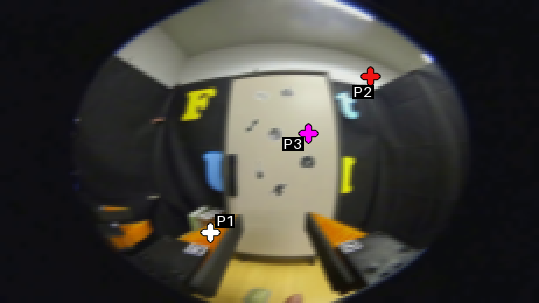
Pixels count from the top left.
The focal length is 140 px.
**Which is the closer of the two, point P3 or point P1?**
point P1

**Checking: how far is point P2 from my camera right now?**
approx. 105.5 cm

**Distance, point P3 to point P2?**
approx. 164.0 cm

